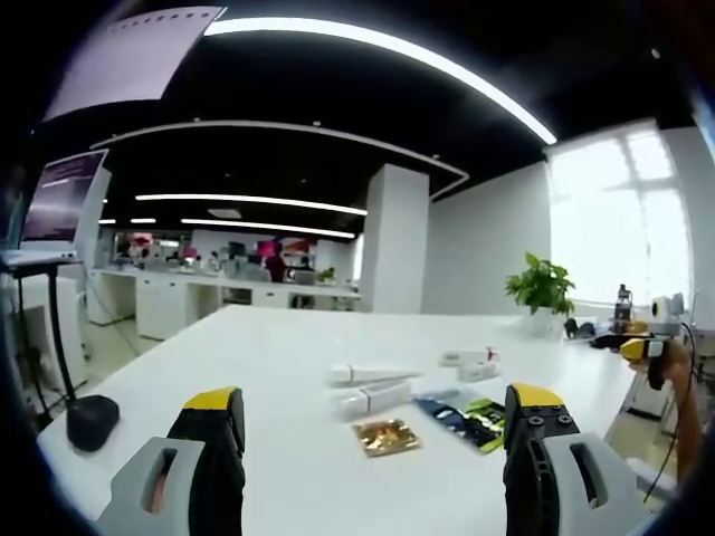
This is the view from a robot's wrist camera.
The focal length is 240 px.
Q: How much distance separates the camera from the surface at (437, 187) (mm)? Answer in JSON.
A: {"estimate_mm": 3470}
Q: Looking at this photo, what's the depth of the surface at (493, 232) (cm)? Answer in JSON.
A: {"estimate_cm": 267.5}
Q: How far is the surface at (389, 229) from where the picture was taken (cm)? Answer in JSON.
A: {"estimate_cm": 308.5}
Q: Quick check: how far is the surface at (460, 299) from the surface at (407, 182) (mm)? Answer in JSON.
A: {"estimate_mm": 1822}
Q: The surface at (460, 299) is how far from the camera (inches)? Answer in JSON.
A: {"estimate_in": 124.5}
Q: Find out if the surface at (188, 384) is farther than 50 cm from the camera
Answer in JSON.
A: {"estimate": false}
